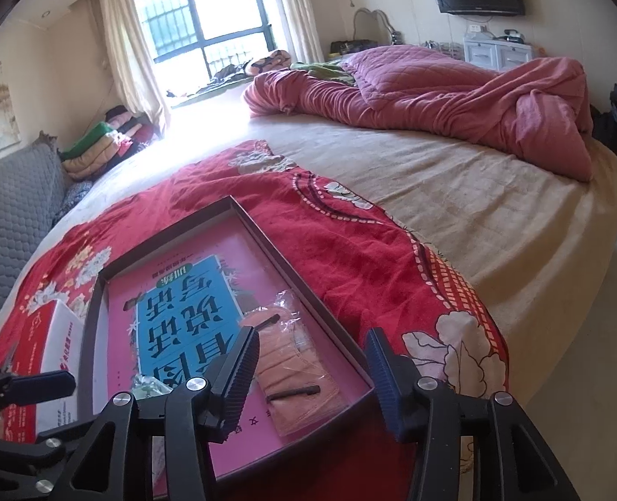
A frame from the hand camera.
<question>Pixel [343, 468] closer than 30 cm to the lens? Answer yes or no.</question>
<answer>Yes</answer>
